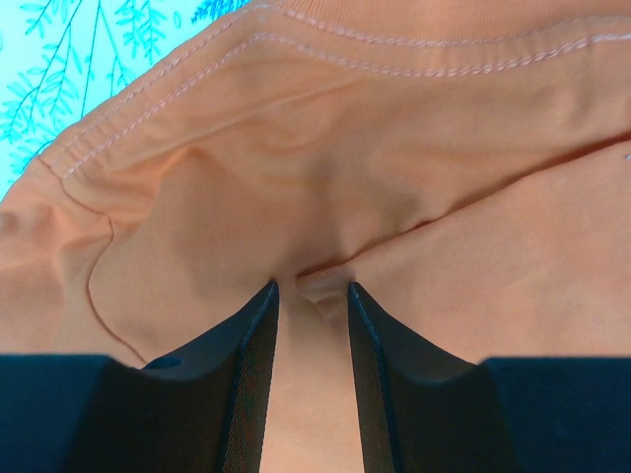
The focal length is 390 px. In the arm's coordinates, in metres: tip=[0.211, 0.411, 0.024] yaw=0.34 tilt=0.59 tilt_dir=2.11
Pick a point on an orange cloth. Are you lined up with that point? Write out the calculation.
Orange cloth: pixel (314, 148)
Where the gripper would land: (314, 284)
Offset right in the picture: about 0.001 m
Offset up in the picture: about 0.053 m
Picture right, in the arm's axes = (cos(yaw), sin(yaw)) = (cos(0.34), sin(0.34)) = (0.943, 0.333)
Picture up, in the arm's axes = (-sin(yaw), cos(yaw)) = (-0.333, 0.943)
Move = offset right * picture right + offset up * picture up = 0.001 * (0.943, 0.333) + 0.053 * (-0.333, 0.943) = (-0.017, 0.050) m
Target = tip + move = (0.211, 0.411) + (-0.017, 0.050) = (0.194, 0.461) m
Distance to move = sqrt((-0.017)^2 + 0.050^2) = 0.053 m
Lined up (within 0.02 m)? 0.053 >= 0.02, so no
